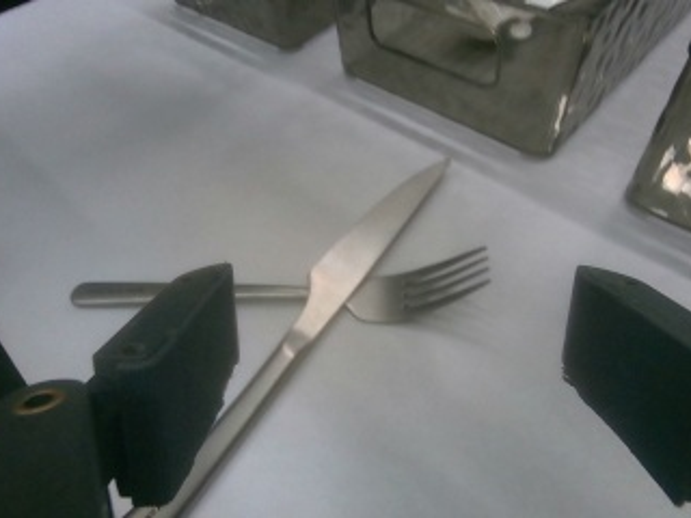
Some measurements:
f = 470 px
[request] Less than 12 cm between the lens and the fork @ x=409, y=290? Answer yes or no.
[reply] no
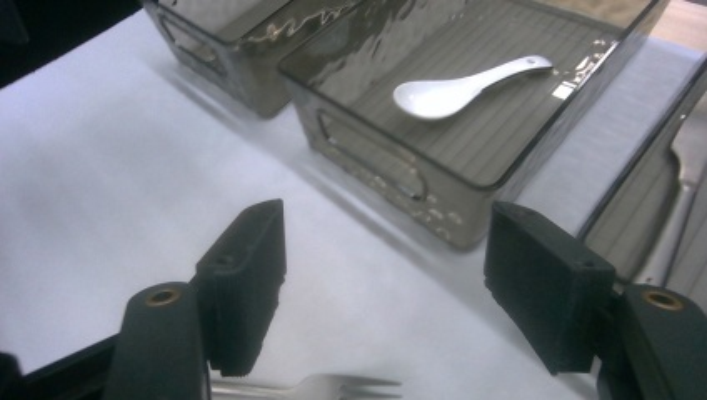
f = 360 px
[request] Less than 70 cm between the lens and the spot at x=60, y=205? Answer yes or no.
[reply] yes
